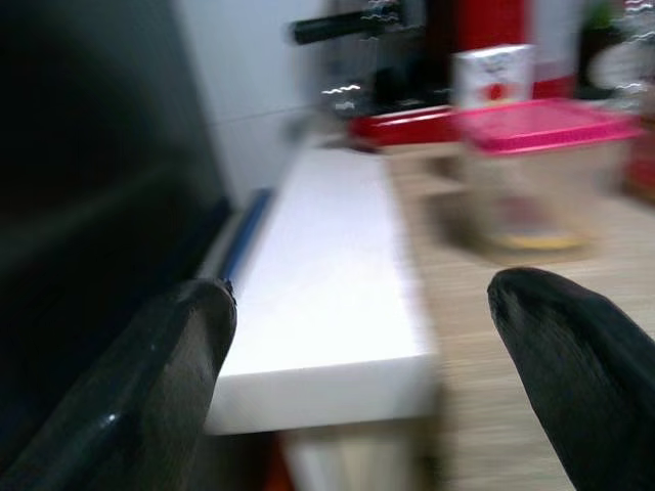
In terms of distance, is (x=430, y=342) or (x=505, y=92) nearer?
(x=430, y=342)

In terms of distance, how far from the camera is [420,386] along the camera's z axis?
6.03 inches

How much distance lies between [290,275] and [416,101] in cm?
29.0

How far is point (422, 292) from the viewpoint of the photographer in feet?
0.628

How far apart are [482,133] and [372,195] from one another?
5.32 inches

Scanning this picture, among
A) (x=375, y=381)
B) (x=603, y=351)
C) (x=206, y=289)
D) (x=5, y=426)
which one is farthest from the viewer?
(x=5, y=426)

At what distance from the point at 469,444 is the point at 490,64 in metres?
0.221

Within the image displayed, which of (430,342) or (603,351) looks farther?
(430,342)

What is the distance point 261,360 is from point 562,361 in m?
0.120

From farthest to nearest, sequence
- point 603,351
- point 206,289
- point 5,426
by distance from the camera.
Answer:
1. point 5,426
2. point 206,289
3. point 603,351

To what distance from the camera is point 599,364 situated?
0.209 ft

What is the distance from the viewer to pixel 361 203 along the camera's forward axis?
30.2 centimetres

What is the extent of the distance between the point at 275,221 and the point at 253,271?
0.069 m

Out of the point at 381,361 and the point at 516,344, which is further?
the point at 381,361

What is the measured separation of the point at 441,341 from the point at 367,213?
13.6 cm

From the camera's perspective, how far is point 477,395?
0.138m

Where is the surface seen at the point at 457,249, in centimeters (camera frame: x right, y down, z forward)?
(6.6, 0.2, 21.7)

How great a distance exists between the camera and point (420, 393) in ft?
0.509

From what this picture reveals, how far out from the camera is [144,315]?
0.073 m

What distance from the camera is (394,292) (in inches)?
7.70

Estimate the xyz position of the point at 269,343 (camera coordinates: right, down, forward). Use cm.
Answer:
(-2.7, 4.1, 17.7)

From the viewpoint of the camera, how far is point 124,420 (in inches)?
2.18

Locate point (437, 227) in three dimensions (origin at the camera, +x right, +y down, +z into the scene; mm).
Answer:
(62, -11, 242)
